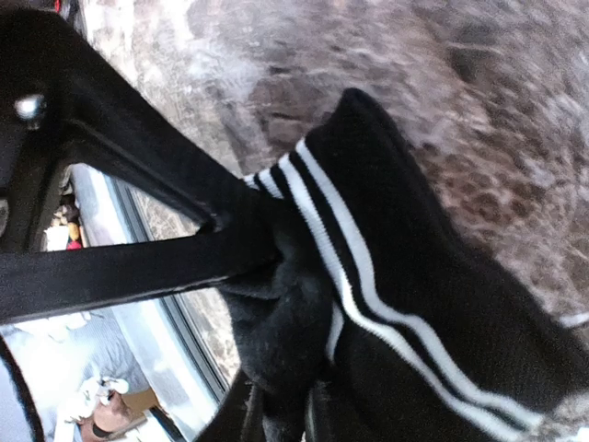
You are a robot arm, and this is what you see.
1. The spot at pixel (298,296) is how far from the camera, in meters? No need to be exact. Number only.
0.07
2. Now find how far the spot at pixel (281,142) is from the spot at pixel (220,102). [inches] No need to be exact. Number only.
1
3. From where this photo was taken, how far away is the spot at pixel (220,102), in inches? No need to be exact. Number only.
4
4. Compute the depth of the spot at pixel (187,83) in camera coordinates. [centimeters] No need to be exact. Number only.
10
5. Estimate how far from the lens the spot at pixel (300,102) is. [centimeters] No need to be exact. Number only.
7
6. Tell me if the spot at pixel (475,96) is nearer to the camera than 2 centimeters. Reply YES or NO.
NO
